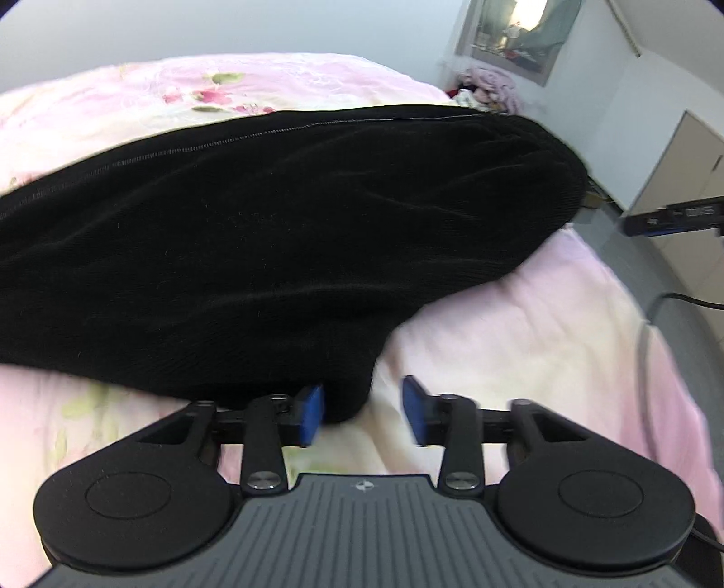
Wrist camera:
Say which is nearer to the lens: point (437, 418) or point (603, 64).
Point (437, 418).
Answer this for the image: point (120, 105) closer to the camera than point (492, 58)? (Y/N)
Y.
how far point (492, 58) from point (185, 258)
Round it.
Roughly 225 cm.
When you look at this photo, can you tell me which of the two, point (335, 332) or point (483, 101), is positioned farther away from the camera that took it?
Point (483, 101).
Say the depth of point (185, 258). Round it.
Roughly 18 cm.
Point (483, 101) is how far from point (120, 105)? Round it.
Roughly 171 cm.
